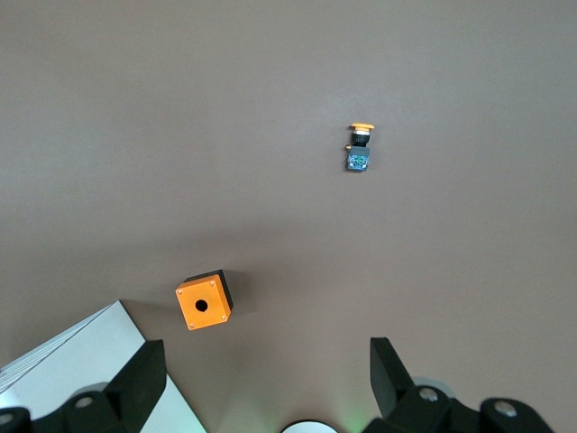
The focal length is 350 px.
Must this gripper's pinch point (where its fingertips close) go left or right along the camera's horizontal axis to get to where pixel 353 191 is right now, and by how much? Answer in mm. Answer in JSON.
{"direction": "right", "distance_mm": 124}

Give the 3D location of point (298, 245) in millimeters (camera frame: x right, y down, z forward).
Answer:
(15, 51, 642)

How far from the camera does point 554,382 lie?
676 mm

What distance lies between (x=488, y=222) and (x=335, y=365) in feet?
1.289

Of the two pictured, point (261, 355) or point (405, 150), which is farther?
point (261, 355)

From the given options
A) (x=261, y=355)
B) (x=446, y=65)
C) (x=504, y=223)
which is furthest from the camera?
(x=261, y=355)

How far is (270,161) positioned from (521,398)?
674 mm

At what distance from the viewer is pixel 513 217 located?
24.53 inches

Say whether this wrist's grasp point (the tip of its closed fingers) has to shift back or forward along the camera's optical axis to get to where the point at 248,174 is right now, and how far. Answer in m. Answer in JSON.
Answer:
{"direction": "forward", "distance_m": 0.459}

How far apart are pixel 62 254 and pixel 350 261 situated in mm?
542

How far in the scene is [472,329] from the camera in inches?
26.05

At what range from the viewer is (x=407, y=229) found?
63.2cm

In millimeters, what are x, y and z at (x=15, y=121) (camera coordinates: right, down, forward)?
(-489, -172, 615)

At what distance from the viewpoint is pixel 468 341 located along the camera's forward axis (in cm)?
66.6

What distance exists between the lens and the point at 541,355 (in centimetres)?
66.7

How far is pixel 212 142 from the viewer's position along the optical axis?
2.016ft

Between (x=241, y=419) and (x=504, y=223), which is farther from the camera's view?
(x=241, y=419)

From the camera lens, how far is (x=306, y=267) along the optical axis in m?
0.649

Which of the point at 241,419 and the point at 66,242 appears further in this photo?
the point at 241,419

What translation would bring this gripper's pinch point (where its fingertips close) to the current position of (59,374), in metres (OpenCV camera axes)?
(-0.294, 0.148, 0.293)

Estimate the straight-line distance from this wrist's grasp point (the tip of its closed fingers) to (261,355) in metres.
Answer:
0.561

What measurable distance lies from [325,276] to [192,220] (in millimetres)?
265

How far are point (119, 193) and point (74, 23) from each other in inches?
11.54

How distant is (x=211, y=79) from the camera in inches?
23.46

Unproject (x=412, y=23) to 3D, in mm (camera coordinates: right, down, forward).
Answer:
(202, -322, 572)

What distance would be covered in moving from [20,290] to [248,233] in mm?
460

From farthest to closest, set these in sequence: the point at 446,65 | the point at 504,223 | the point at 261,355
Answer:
the point at 261,355
the point at 504,223
the point at 446,65
